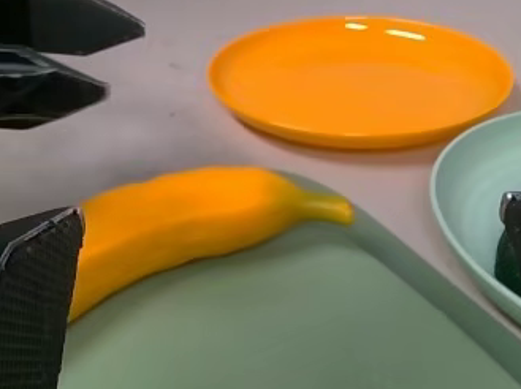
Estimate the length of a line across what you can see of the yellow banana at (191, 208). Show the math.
Physical size ≈ 3.7 cm
Endpoints: (178, 173), (208, 256)
Size in pixels = sqrt((208 - 178)^2 + (256 - 173)^2) = 88 px
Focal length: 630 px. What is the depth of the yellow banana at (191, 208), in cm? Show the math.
Distance from the camera = focal length * physical size / size in pixels = 630 * 3.7 / 88 = 26.5 cm
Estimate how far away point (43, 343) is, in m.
0.083
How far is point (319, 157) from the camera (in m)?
0.341
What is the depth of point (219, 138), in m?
0.370
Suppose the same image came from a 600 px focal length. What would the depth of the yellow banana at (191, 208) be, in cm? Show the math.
Distance from the camera = focal length * physical size / size in pixels = 600 * 3.7 / 88 = 25.2 cm
